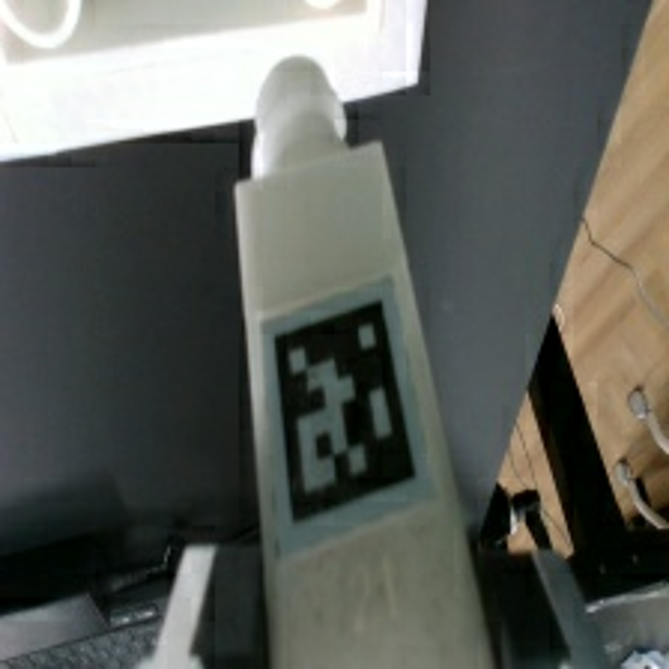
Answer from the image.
**Say whether the spot at pixel <240, 282> is located less than 20 cm from the camera that shot this. (Y/N)**
N

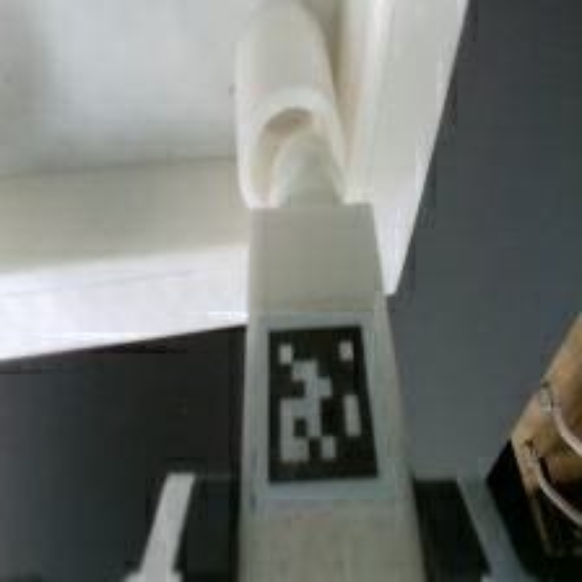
**Say whether the spot at pixel <520, 432> is located less than 100 cm from the camera that shot this. (Y/N)**
N

